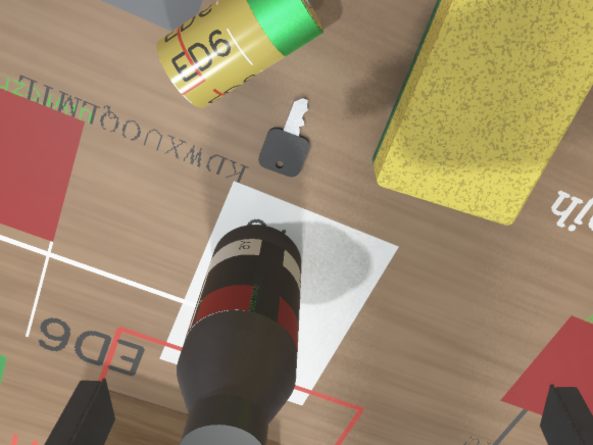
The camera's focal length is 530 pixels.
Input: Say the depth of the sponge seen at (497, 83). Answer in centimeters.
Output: Looks like 21.7 cm.
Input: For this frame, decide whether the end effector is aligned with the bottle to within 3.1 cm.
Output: no
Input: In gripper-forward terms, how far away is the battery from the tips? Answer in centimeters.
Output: About 13.0 cm.
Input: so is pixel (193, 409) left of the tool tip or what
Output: yes
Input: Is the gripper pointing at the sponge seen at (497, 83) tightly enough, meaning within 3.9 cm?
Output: no
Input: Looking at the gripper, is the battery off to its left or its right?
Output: For the battery, it's left.
